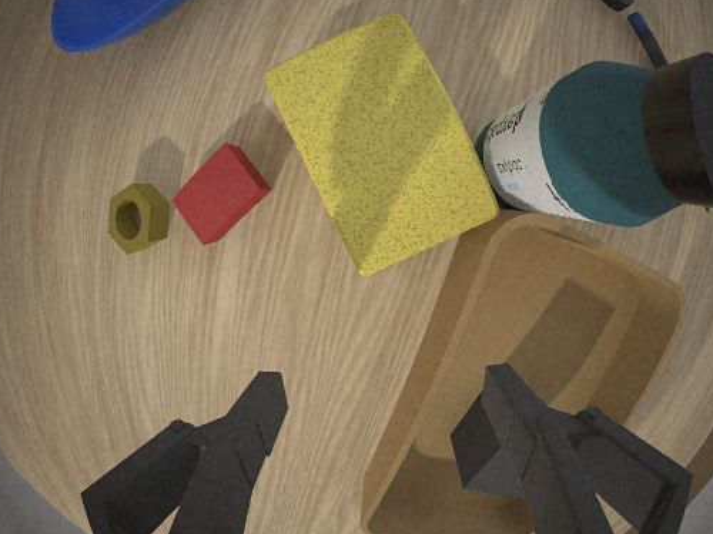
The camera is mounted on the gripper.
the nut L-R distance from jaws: left by 0.139 m
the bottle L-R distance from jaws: right by 0.047 m
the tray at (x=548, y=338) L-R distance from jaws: right by 0.089 m
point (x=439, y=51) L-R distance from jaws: right by 0.026 m
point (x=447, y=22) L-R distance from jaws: right by 0.031 m
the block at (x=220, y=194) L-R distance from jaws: left by 0.071 m
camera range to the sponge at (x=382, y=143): 0.103 m
